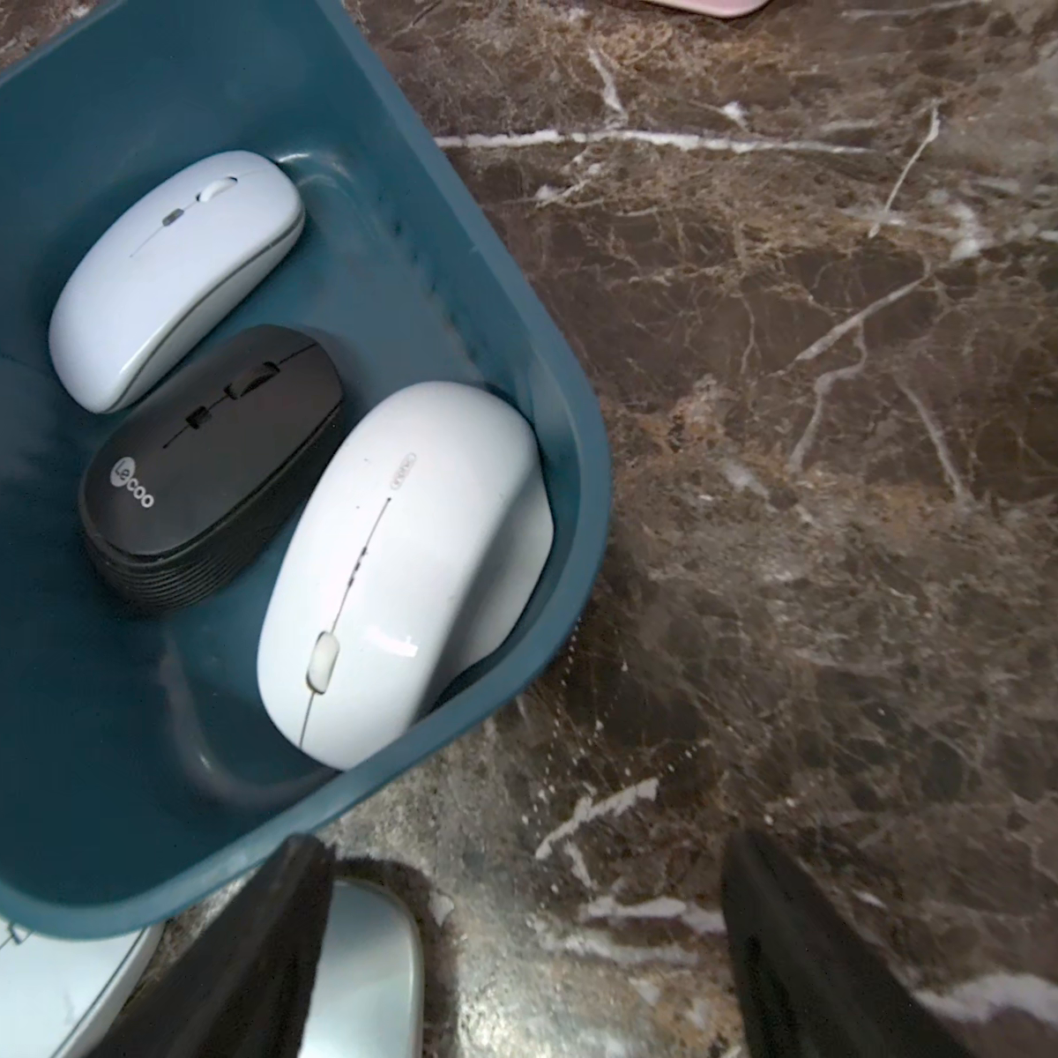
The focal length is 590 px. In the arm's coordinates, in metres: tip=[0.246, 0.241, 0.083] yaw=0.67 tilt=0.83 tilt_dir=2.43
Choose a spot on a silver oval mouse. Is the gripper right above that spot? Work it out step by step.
Silver oval mouse: at (372, 961)
Spot straight below the gripper: (573, 825)
Gap right in the picture ≈ -0.049 m
Gap up in the picture ≈ -0.028 m
Picture right, in the arm's axes = (cos(yaw), sin(yaw)) = (cos(0.67), sin(0.67)) = (0.784, 0.621)
Picture up, in the arm's axes = (-sin(yaw), cos(yaw)) = (-0.621, 0.784)
Move = gap right * picture right + gap up * picture up = -0.049 * (0.784, 0.621) + (-0.028) * (-0.621, 0.784) = (-0.021, -0.052) m
Goal = tip + move = (0.246, 0.241) + (-0.021, -0.052) = (0.225, 0.189) m
Distance to move = sqrt((-0.021)^2 + (-0.052)^2) = 0.056 m
Lined up (within 0.02 m)? 0.056 >= 0.02, so no
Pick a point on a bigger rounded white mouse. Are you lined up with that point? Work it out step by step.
Bigger rounded white mouse: at (399, 568)
Spot straight below the gripper: (573, 825)
Gap right in the picture ≈ -0.039 m
Gap up in the picture ≈ 0.060 m
Picture right, in the arm's axes = (cos(yaw), sin(yaw)) = (cos(0.67), sin(0.67)) = (0.784, 0.621)
Picture up, in the arm's axes = (-sin(yaw), cos(yaw)) = (-0.621, 0.784)
Move = gap right * picture right + gap up * picture up = -0.039 * (0.784, 0.621) + 0.060 * (-0.621, 0.784) = (-0.068, 0.023) m
Goal = tip + move = (0.246, 0.241) + (-0.068, 0.023) = (0.178, 0.264) m
Distance to move = sqrt((-0.068)^2 + 0.023^2) = 0.072 m
Lined up (within 0.02 m)? 0.072 >= 0.02, so no
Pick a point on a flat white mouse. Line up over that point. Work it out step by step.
Flat white mouse: at (176, 273)
Spot straight below the gripper: (573, 825)
Gap right in the picture ≈ -0.131 m
Gap up in the picture ≈ 0.166 m
Picture right, in the arm's axes = (cos(yaw), sin(yaw)) = (cos(0.67), sin(0.67)) = (0.784, 0.621)
Picture up, in the arm's axes = (-sin(yaw), cos(yaw)) = (-0.621, 0.784)
Move = gap right * picture right + gap up * picture up = -0.131 * (0.784, 0.621) + 0.166 * (-0.621, 0.784) = (-0.206, 0.049) m
Goal = tip + move = (0.246, 0.241) + (-0.206, 0.049) = (0.040, 0.290) m
Distance to move = sqrt((-0.206)^2 + 0.049^2) = 0.212 m
Lined up before the move (within 0.02 m)? 0.212 >= 0.02, so no
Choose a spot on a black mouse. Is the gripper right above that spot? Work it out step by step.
Black mouse: at (217, 467)
Spot straight below the gripper: (573, 825)
Gap right in the picture ≈ -0.101 m
Gap up in the picture ≈ 0.093 m
Picture right, in the arm's axes = (cos(yaw), sin(yaw)) = (cos(0.67), sin(0.67)) = (0.784, 0.621)
Picture up, in the arm's axes = (-sin(yaw), cos(yaw)) = (-0.621, 0.784)
Move = gap right * picture right + gap up * picture up = -0.101 * (0.784, 0.621) + 0.093 * (-0.621, 0.784) = (-0.137, 0.010) m
Goal = tip + move = (0.246, 0.241) + (-0.137, 0.010) = (0.109, 0.251) m
Distance to move = sqrt((-0.137)^2 + 0.010^2) = 0.137 m
Lined up (within 0.02 m)? 0.137 >= 0.02, so no
